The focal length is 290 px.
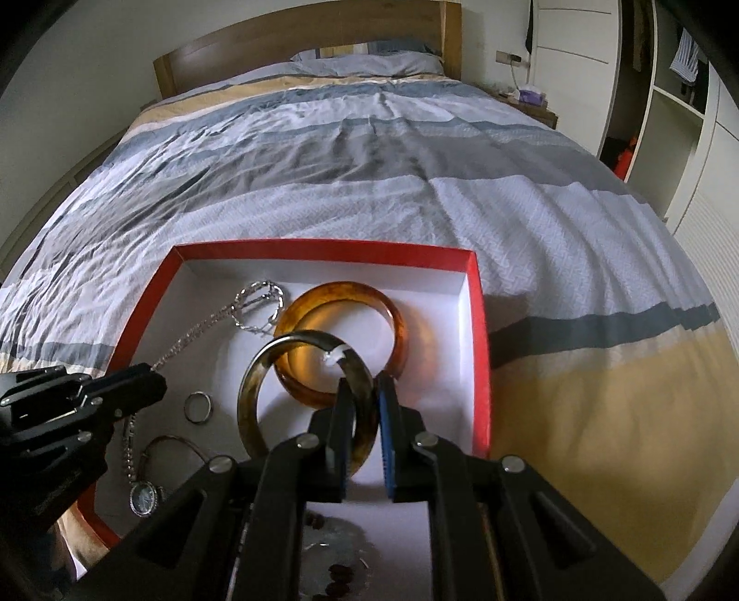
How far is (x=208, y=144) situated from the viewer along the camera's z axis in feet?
1.526

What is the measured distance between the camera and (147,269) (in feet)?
0.716

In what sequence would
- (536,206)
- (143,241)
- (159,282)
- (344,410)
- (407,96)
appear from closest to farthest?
(344,410)
(159,282)
(536,206)
(143,241)
(407,96)

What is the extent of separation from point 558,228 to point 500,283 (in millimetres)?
100

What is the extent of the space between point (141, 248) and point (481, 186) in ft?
1.238

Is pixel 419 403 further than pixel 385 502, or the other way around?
pixel 419 403

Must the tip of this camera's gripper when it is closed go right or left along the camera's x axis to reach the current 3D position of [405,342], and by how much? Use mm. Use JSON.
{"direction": "right", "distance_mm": 20}

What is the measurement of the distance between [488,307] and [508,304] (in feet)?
0.044

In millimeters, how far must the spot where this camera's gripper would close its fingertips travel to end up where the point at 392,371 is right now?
16

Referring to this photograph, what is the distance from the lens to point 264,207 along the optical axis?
0.817 ft

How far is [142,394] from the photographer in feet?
0.372

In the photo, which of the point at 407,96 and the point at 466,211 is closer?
the point at 466,211

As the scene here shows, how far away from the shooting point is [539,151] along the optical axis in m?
0.315

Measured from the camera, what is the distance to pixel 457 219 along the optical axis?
8.46 inches

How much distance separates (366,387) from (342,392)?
1.1cm

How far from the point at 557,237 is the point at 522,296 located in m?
0.085

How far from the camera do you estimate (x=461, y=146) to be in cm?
32.1

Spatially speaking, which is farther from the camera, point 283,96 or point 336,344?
point 283,96

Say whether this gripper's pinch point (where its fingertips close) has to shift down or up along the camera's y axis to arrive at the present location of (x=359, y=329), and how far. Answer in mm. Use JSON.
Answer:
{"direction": "up", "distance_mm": 26}

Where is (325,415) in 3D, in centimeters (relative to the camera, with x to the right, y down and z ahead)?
(-1.4, 3.6, 9.3)

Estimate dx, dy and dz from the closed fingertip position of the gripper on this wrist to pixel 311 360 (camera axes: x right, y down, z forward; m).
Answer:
(-0.031, -0.009, 0.025)

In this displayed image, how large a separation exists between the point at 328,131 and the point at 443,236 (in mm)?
319

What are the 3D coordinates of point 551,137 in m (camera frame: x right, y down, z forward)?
(0.341, -0.318, 0.363)

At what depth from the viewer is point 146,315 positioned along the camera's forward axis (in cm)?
15.0

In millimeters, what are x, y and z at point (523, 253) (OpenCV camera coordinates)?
(116, -43, 183)

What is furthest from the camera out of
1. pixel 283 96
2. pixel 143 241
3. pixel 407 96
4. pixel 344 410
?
pixel 283 96

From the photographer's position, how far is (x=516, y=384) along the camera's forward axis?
128 millimetres
